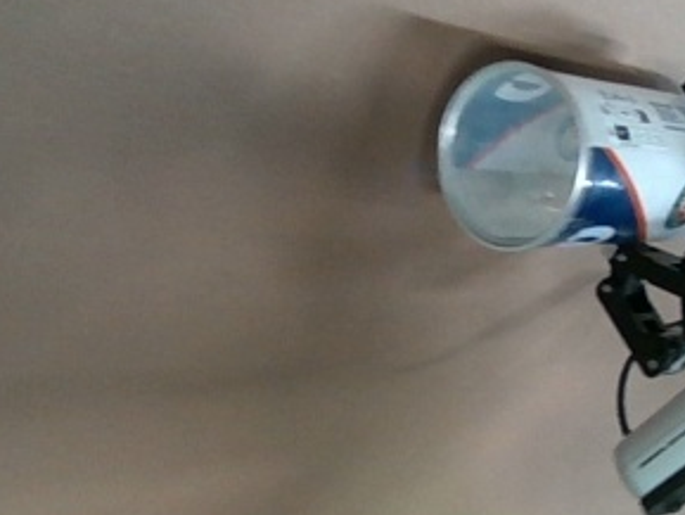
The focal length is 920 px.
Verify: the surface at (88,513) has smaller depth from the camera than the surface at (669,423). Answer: no
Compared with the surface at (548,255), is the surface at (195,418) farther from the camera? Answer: no
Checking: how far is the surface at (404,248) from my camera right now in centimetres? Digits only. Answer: 45.1
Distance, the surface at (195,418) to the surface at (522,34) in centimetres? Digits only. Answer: 23.1
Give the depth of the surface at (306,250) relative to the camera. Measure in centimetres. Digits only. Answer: 41.5
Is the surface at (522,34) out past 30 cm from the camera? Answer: yes
